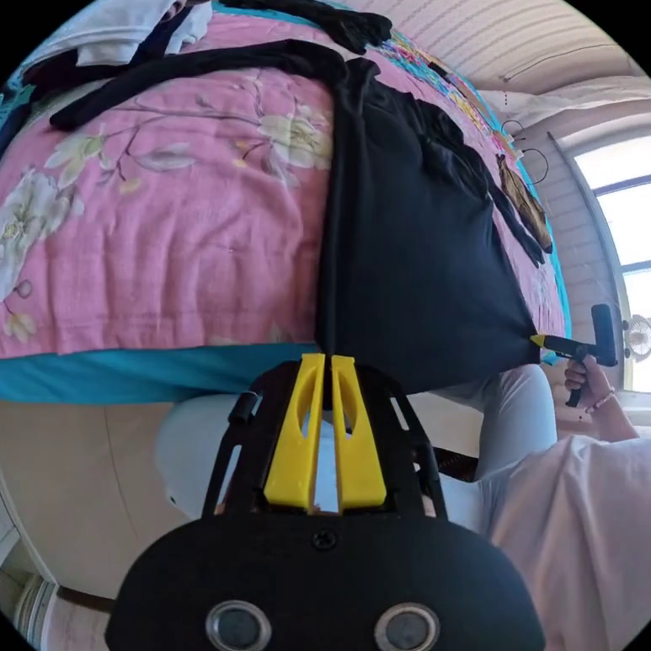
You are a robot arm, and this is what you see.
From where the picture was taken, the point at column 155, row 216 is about 14.7 cm away.
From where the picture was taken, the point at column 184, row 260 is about 15.8 cm away.
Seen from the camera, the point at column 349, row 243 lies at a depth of 22.2 cm.
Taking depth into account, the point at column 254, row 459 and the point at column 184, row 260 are 15.4 cm apart.
